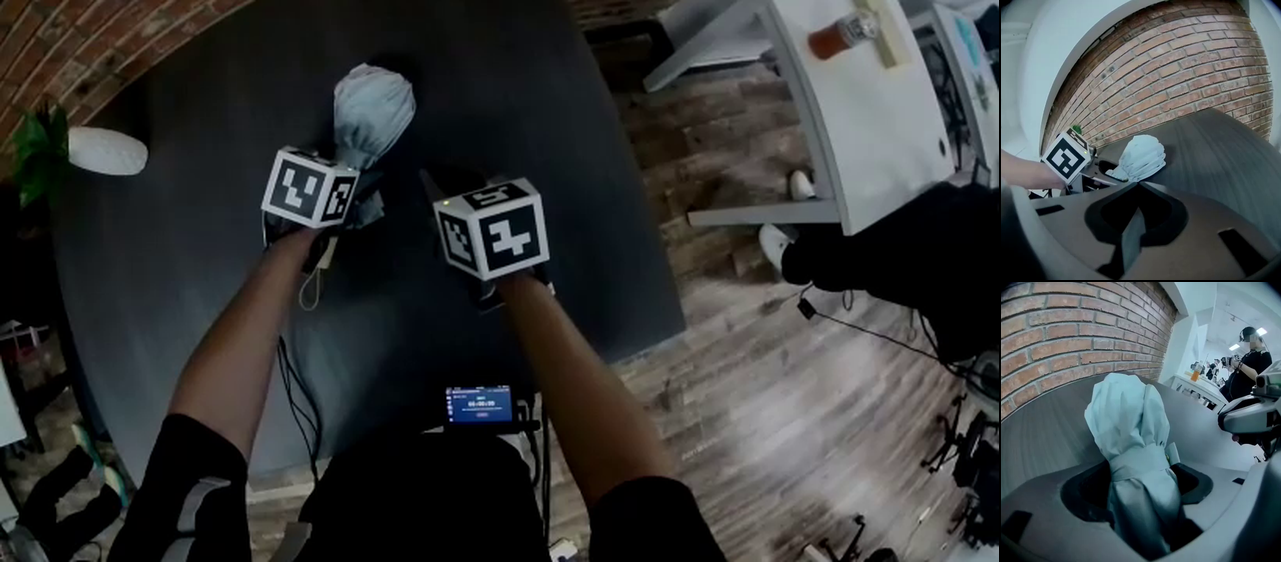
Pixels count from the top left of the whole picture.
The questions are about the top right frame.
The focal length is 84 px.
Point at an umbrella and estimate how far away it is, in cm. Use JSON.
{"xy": [1142, 157], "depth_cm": 20.1}
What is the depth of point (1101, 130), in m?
0.677
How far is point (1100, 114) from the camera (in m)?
0.600
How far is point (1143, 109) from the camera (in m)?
0.504
